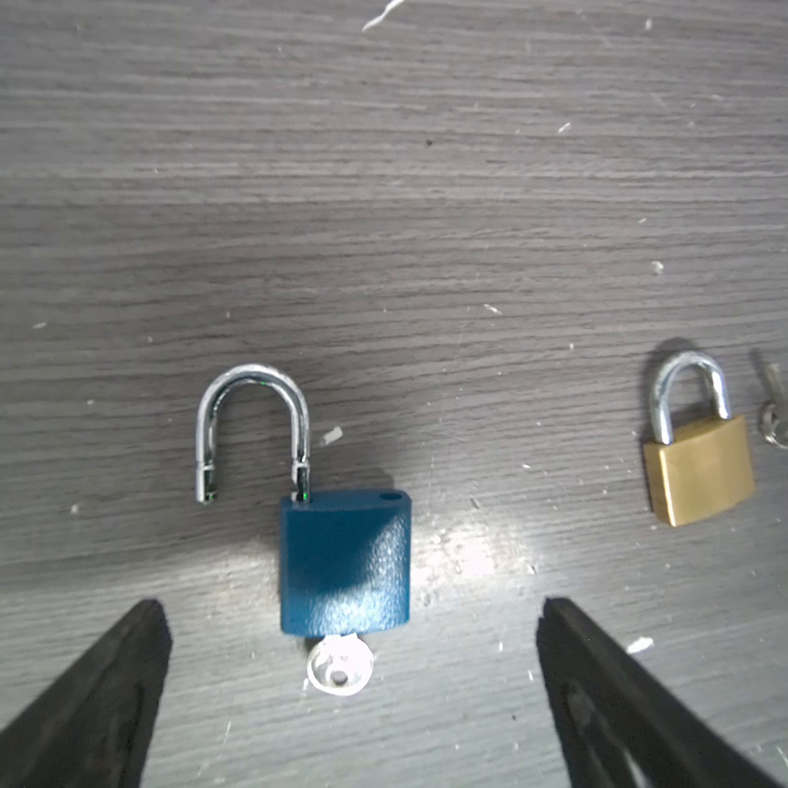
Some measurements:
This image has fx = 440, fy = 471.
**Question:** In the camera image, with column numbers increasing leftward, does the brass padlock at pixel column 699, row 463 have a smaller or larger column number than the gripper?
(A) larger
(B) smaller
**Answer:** B

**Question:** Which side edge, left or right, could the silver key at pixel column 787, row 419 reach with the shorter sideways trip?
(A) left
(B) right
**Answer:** B

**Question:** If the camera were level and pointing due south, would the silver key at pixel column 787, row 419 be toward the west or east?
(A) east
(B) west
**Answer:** B

